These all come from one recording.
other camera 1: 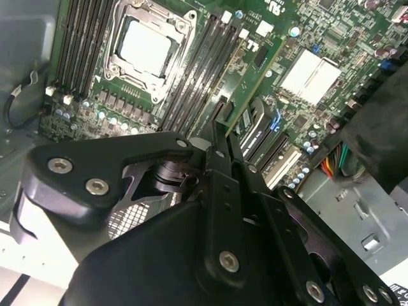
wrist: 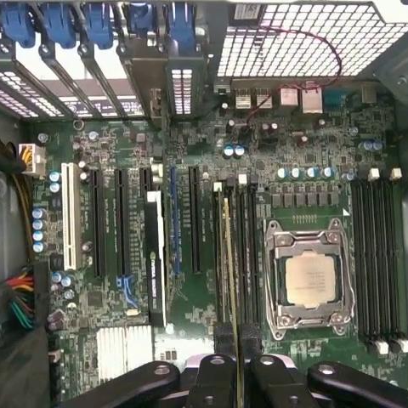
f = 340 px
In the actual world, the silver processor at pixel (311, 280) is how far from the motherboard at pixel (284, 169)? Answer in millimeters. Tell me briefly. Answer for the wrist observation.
It's about 98 millimeters.

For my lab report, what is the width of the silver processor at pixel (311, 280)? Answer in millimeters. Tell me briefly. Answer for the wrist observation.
Close to 44 millimeters.

